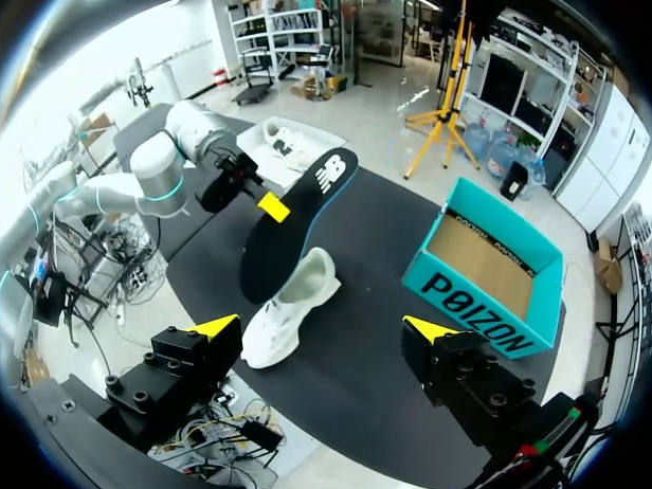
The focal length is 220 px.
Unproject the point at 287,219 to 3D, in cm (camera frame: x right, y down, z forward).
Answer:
(-5.4, -3.5, 30.9)

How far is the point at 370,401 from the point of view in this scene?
0.38 meters

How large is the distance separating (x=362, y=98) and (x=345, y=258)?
3.06 meters

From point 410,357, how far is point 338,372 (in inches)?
15.38

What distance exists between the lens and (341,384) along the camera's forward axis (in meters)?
0.41

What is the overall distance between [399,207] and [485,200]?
0.26m

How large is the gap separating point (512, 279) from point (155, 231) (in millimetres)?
1201

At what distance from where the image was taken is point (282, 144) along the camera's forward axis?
71.8cm

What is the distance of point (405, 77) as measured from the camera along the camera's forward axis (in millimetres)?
3347

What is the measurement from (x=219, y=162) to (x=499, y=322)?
582mm

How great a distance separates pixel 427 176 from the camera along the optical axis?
5.868ft

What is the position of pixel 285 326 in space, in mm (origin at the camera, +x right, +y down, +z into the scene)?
(-75, 153, 394)

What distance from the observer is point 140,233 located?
1.50 m

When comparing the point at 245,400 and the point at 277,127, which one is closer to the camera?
the point at 277,127

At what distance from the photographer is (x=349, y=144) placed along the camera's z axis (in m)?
2.08

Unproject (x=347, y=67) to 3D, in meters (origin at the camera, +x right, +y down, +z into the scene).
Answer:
(0.366, -2.870, 2.790)

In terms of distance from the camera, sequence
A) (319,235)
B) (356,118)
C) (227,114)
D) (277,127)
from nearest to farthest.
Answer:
(319,235)
(277,127)
(356,118)
(227,114)

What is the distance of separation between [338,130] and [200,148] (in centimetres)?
223.5

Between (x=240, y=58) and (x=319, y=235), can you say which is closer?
(x=319, y=235)

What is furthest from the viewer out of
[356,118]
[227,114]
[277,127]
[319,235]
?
[227,114]

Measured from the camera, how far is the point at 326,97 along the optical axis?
9.034 feet

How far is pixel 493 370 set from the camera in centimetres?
5.3

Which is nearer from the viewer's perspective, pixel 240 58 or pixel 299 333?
pixel 299 333
